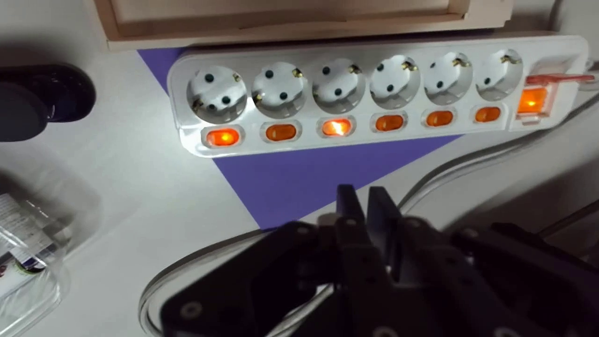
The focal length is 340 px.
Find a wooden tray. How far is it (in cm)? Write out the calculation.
Position in the image: (142, 24)
Edges: (99, 25), (503, 25)
Span in the image = 503 - 99 = 404 px
True span ≈ 27.7 cm
Distance from the camera = focal length × true span / span in the image = 340 × 27.7 / 404 = 23.3 cm
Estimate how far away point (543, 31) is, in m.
0.282
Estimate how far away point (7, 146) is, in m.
0.256
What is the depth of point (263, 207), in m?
0.321
